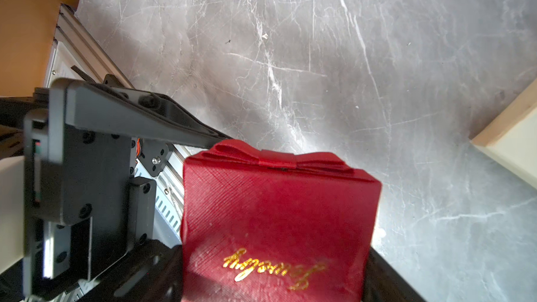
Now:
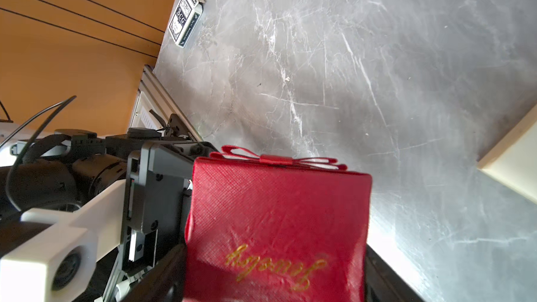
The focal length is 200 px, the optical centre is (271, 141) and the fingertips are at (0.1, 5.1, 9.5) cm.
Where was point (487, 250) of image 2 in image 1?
[466, 225]
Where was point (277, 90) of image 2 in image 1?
[252, 50]
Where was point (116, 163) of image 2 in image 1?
[9, 134]
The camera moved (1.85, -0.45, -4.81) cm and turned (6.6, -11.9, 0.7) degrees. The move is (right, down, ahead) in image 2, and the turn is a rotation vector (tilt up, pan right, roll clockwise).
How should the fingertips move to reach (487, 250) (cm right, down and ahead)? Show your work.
Same point in image 1: (466, 225)
Lens distortion: small
Without the rotation = (466, 225) rotated by (-6.6, 11.9, -0.7) degrees = (592, 281)
Disparity in x = 592 − 487 = 105 px
Pixels from centre = 592 − 271 = 321 px
Depth = (focal length × move right − pixels from centre × move ahead) / disparity = (200 × 1.85 − 321 × (-4.81)) / 105 = (370 − (-1544.01)) / 105 = 1914.01 / 105 = 18.2 cm
Right of the camera ≈ 19.7 cm
Down from the camera ≈ 9.3 cm
Offset = (right, down, depth) − fingertips = (19.7, 9.3, 18.2) − (0.1, 5.1, 9.5) = (19.6, 4.2, 8.7) cm
Between the fingers? no
